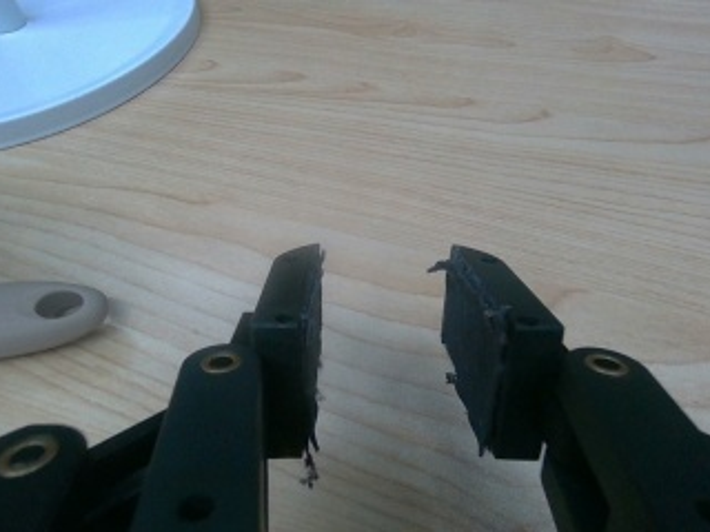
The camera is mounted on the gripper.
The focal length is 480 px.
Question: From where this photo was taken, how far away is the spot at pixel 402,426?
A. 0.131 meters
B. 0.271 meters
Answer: A. 0.131 meters

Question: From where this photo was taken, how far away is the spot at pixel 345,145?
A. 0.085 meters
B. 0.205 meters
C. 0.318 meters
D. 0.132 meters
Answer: B. 0.205 meters

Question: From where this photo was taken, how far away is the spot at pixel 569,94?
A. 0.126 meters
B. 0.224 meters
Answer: B. 0.224 meters

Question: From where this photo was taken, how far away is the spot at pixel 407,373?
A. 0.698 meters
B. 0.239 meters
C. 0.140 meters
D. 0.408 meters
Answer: C. 0.140 meters

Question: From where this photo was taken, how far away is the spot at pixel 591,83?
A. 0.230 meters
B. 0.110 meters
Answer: A. 0.230 meters

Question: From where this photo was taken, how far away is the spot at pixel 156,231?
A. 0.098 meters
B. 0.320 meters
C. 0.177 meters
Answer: C. 0.177 meters

